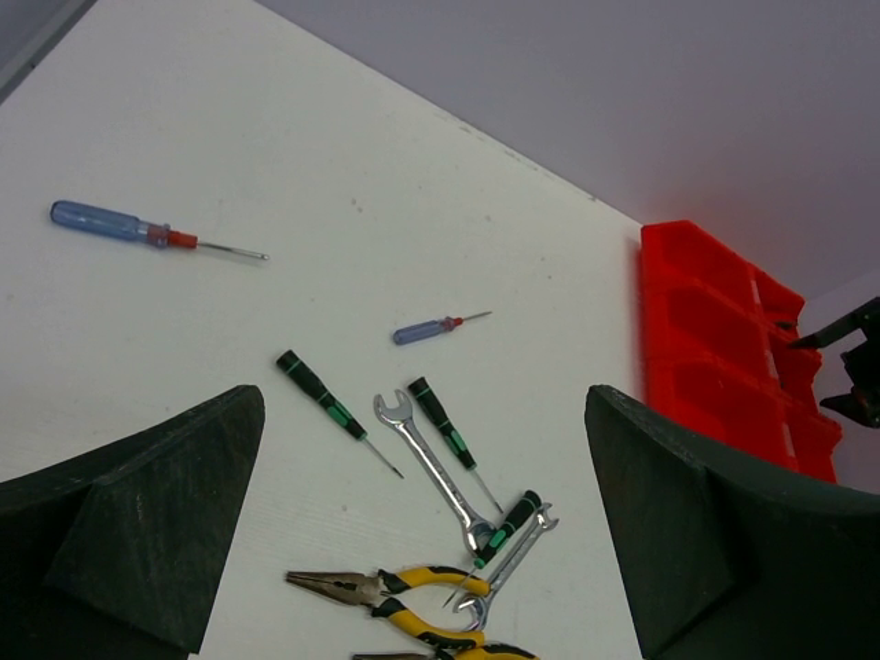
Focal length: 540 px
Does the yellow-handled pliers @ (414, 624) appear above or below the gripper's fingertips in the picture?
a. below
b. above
a
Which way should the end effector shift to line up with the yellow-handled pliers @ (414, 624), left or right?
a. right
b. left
b
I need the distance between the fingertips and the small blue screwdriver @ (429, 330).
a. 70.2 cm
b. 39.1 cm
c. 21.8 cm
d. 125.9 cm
b
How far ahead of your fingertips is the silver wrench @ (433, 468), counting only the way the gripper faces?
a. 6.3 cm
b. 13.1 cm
b
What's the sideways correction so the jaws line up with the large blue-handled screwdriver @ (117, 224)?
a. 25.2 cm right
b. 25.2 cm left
b
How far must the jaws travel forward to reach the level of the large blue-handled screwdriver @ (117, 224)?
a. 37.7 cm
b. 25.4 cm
b
